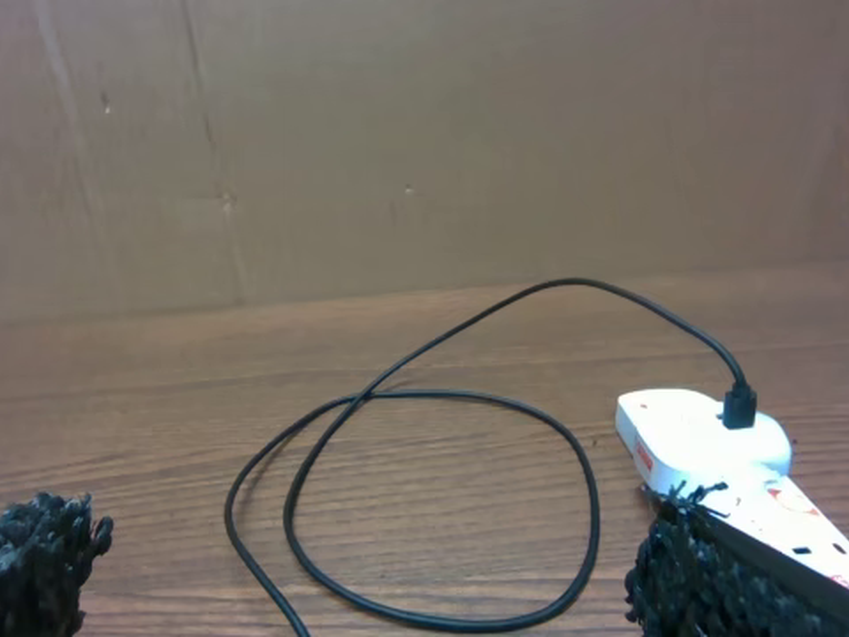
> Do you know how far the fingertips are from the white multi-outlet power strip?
roughly 25.5 cm
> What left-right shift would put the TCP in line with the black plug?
right: 18.6 cm
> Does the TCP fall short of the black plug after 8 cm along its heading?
yes
